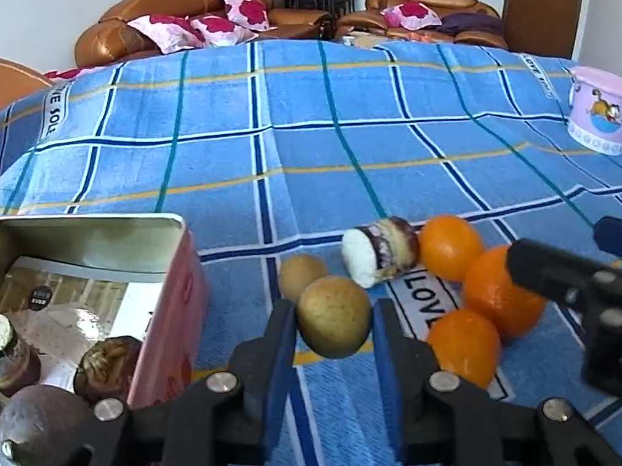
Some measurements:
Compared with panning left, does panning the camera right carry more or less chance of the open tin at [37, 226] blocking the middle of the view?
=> Less.
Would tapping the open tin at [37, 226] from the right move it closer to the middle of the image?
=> No.
